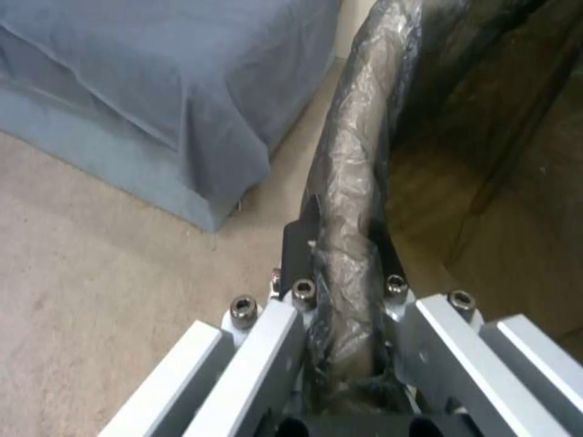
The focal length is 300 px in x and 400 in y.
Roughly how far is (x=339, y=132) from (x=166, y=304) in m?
0.513

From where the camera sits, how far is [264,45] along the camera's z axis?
531 millimetres

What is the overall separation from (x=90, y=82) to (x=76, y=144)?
10.04 inches

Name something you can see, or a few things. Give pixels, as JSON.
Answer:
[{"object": "dark bag", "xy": [353, 200]}]

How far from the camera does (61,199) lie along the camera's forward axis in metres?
0.703

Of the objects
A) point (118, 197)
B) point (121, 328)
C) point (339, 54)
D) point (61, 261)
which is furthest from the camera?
point (339, 54)

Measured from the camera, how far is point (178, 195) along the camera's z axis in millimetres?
615

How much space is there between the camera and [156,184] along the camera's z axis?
62.8 cm

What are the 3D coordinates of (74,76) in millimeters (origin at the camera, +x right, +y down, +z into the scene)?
(-393, -199, 532)

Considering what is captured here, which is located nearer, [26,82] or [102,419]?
[102,419]

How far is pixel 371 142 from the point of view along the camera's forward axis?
0.119 m

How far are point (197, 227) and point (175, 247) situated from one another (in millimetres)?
57

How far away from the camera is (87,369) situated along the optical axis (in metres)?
0.478

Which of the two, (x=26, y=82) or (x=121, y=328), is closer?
(x=121, y=328)

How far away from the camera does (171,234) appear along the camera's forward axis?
2.102ft

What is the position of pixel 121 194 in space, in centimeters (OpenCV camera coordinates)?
(-41.0, -5.2, 71.3)

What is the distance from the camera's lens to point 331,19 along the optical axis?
0.804 meters

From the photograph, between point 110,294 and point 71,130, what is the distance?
32.3 cm
